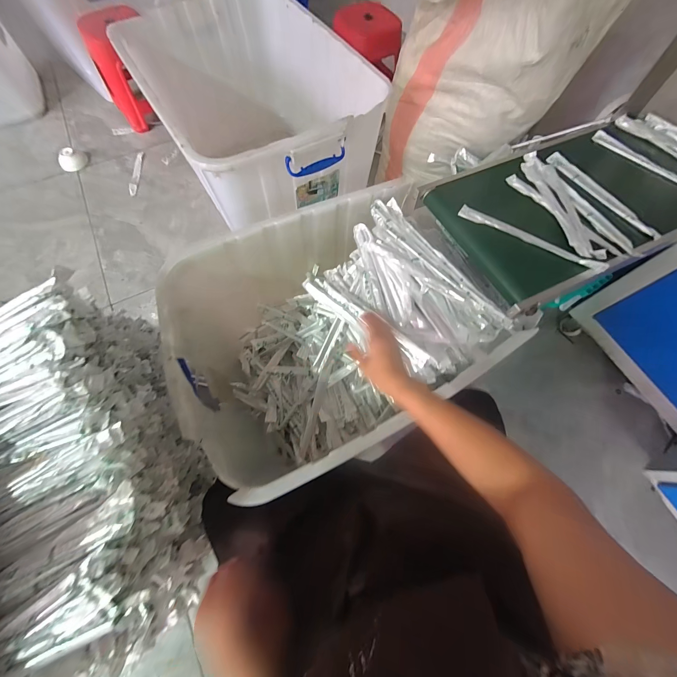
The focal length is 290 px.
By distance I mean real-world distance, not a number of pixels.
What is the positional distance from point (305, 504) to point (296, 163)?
2.480 feet

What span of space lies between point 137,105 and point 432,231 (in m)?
1.478

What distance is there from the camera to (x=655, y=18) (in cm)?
87.9

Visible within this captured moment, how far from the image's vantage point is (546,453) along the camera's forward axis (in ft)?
2.852

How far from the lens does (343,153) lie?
30.58 inches

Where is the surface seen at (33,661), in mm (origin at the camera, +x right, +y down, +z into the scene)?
(-328, 348, 308)

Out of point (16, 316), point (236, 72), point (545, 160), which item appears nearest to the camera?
point (16, 316)

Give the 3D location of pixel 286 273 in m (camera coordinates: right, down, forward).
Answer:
(-0.147, -0.185, 0.811)

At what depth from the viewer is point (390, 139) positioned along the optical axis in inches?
41.30

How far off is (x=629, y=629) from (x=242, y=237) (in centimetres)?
71.8

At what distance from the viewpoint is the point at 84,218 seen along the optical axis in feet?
3.809

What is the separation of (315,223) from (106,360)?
1.693ft

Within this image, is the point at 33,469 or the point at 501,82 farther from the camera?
the point at 501,82

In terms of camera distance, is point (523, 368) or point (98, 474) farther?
point (523, 368)

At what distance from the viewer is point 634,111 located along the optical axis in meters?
0.712

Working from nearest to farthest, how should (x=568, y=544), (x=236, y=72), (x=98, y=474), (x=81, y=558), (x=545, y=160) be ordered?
(x=568, y=544), (x=81, y=558), (x=98, y=474), (x=545, y=160), (x=236, y=72)

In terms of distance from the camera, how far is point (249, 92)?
3.817 ft

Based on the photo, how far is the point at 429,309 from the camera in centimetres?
60.0

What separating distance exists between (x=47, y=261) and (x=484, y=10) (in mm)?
1563

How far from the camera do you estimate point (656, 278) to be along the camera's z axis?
27.77 inches

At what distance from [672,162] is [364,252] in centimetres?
77.0

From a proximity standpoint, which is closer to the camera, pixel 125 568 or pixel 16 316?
pixel 125 568

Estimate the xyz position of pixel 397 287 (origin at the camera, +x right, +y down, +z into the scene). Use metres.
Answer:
(0.130, -0.112, 0.633)
